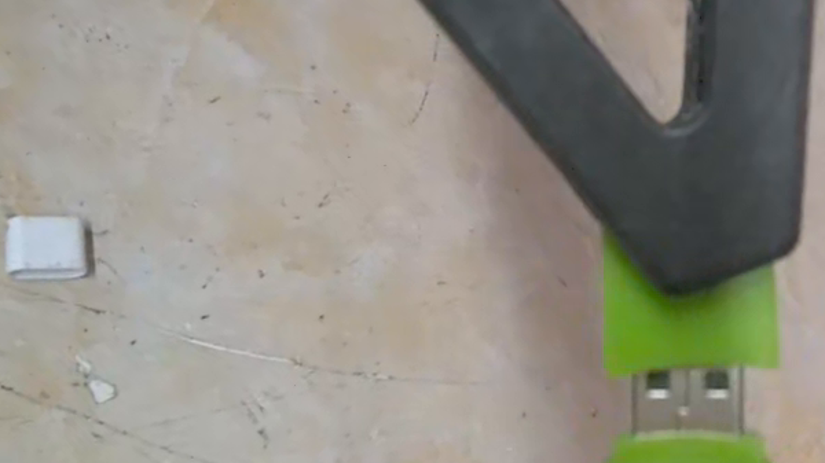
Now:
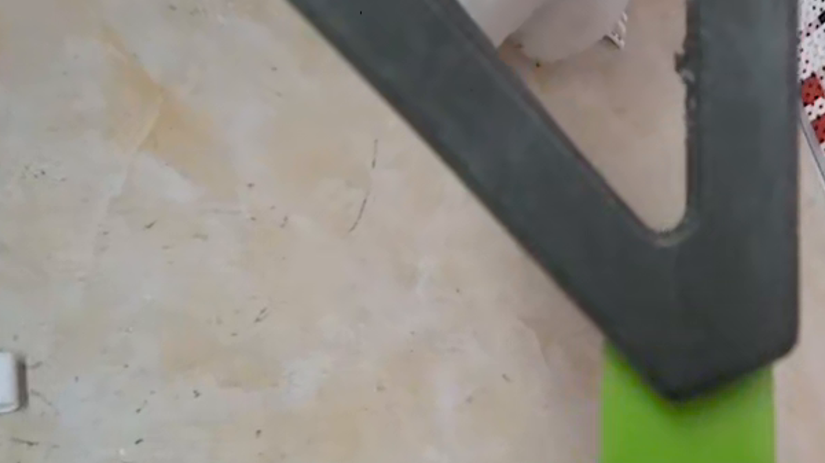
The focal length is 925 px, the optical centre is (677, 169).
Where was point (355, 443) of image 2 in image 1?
[415, 336]
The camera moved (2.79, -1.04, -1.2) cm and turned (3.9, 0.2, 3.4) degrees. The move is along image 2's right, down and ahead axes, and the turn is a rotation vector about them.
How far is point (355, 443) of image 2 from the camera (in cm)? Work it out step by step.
In image 1: (415, 336)
Lens distortion: small, but non-square pixels can throw off triangulation
Depth by eye: about 35.3 cm
